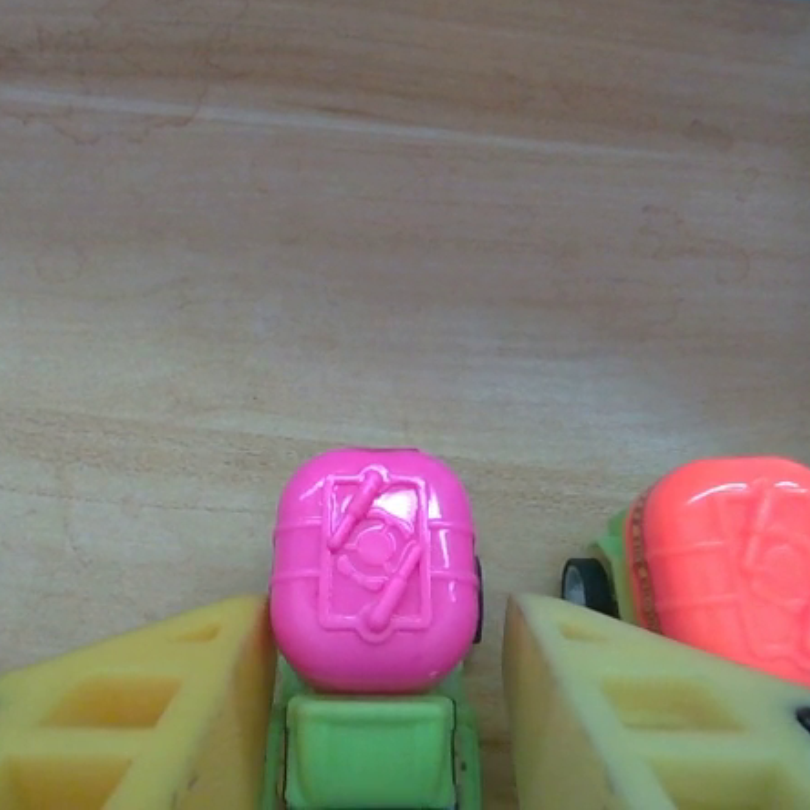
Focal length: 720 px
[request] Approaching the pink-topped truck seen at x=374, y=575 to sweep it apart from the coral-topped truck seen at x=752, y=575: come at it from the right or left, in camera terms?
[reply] right
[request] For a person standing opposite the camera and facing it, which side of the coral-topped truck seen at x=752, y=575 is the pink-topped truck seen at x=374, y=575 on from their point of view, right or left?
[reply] right
